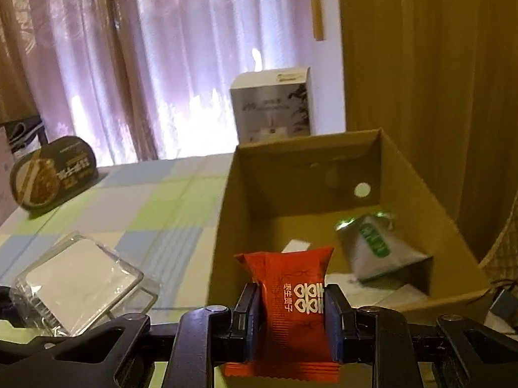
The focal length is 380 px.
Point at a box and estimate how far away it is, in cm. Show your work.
Pixel: (268, 100)
Edges: (234, 109), (308, 101)
Apparent size = sqrt((308 - 234)^2 + (109 - 101)^2) = 74 px
Real size ≈ 13.1 cm
Depth = focal length * real size / apparent size = 380 * 13.1 / 74 = 67.3 cm
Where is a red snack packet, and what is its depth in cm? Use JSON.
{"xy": [293, 345], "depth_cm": 13.1}
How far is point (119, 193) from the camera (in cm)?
71.6
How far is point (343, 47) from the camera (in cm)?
70.8
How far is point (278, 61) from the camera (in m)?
1.50
